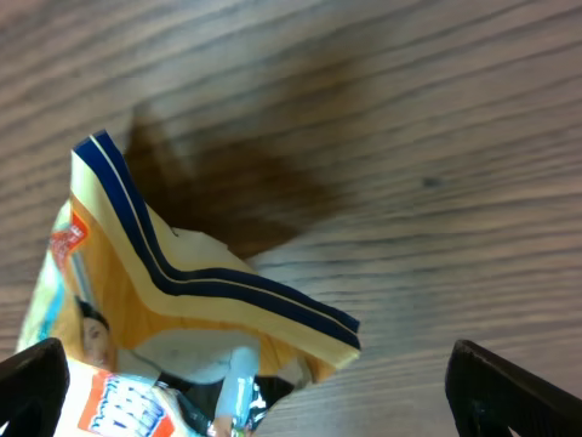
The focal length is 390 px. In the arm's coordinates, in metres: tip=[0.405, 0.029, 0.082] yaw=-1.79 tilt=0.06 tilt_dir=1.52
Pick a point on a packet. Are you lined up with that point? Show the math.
Packet: pixel (198, 340)
Going straight down, the gripper lands at: (267, 211)
Error right in the image: about -0.019 m
Error up in the image: about -0.016 m
Image right, in the arm's axes = (cos(yaw), sin(yaw)) = (cos(-1.79), sin(-1.79)) = (-0.217, -0.976)
Image up, in the arm's axes = (-sin(yaw), cos(yaw)) = (0.976, -0.217)
Move = error right * image right + error up * image up = -0.019 * (-0.217, -0.976) + (-0.016) * (0.976, -0.217) = (-0.011, 0.022) m
Goal = tip + move = (0.405, 0.029) + (-0.011, 0.022) = (0.394, 0.051) m
Distance to move = sqrt((-0.011)^2 + 0.022^2) = 0.025 m
Lined up (within 0.02 m)? 0.025 >= 0.02, so no
